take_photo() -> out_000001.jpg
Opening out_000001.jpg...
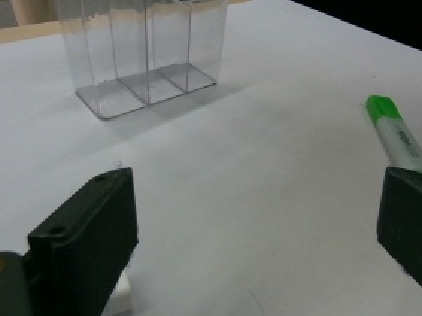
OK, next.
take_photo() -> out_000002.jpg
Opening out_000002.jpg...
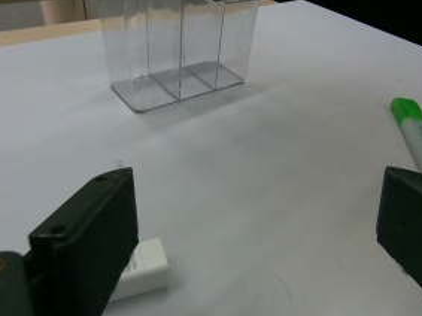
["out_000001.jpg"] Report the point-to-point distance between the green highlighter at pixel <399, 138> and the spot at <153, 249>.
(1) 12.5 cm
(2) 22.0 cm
2
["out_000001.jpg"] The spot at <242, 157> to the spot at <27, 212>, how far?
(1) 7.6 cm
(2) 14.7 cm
2
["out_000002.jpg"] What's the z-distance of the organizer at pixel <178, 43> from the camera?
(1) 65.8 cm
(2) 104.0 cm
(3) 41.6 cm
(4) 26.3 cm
4
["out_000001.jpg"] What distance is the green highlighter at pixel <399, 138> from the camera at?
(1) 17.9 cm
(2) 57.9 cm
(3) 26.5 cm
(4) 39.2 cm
3
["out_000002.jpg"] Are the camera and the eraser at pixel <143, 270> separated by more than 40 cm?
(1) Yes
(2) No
2
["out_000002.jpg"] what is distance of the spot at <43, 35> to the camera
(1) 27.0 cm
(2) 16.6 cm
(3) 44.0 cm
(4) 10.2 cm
3
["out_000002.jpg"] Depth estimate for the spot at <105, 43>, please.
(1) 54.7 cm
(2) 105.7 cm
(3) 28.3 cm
3
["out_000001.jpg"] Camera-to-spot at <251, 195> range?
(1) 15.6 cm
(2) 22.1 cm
2
